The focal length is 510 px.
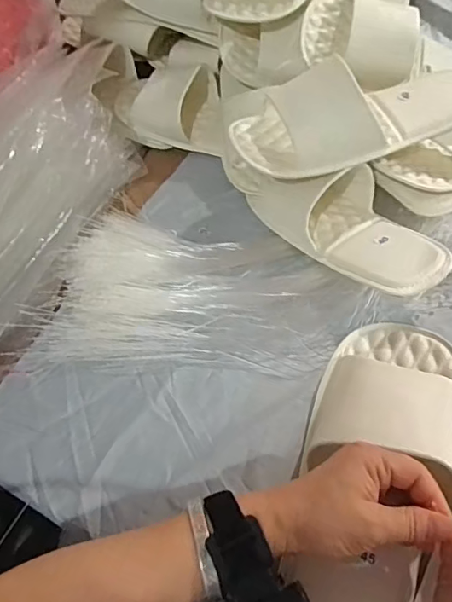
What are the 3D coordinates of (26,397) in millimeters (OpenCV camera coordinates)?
(-179, 88, 449)

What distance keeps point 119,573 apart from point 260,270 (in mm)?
303

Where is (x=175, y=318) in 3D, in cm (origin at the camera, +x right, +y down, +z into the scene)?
(-4.8, 1.8, 47.5)

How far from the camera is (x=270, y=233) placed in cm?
53.2

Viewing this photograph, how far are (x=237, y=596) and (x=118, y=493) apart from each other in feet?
0.447

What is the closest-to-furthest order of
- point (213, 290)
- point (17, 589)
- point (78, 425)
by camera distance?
1. point (17, 589)
2. point (78, 425)
3. point (213, 290)

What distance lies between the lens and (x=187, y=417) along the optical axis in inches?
16.85

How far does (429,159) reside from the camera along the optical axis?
53.6cm

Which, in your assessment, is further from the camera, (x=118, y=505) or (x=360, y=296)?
(x=360, y=296)

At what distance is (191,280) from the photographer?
0.495 metres

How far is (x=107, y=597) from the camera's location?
11.10 inches

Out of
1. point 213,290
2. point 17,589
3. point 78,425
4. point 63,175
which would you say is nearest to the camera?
point 17,589

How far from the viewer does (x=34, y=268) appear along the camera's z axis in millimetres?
510

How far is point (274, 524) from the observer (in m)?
0.304

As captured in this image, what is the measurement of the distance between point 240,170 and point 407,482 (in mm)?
375

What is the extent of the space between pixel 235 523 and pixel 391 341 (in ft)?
0.721

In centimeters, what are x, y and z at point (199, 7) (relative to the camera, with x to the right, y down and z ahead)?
(-3.0, -33.9, 60.6)

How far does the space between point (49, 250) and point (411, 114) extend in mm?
385

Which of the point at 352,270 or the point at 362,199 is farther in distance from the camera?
the point at 362,199

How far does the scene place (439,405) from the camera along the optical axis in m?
0.377

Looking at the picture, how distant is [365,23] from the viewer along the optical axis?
0.543 metres

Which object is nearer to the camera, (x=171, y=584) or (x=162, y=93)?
(x=171, y=584)

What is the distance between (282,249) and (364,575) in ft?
0.993
